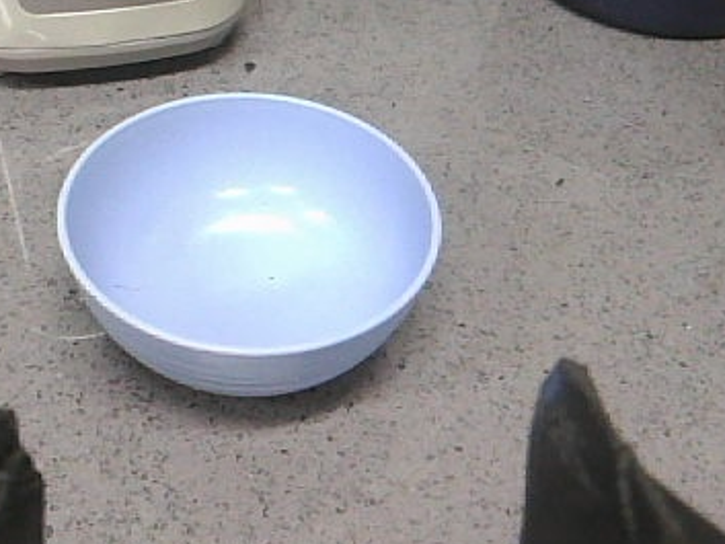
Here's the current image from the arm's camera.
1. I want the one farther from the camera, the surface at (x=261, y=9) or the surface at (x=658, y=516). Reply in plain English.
Of the surface at (x=261, y=9) and the surface at (x=658, y=516), the one farther from the camera is the surface at (x=261, y=9).
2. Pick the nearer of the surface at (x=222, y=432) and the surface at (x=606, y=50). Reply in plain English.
From the camera's viewpoint, the closer of the surface at (x=222, y=432) and the surface at (x=606, y=50) is the surface at (x=222, y=432).
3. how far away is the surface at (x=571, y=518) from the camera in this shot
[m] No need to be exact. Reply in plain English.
The distance between the camera and the surface at (x=571, y=518) comes out to 0.10 metres.
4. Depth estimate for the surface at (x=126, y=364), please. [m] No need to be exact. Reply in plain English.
Looking through the camera, the surface at (x=126, y=364) is about 0.37 metres away.
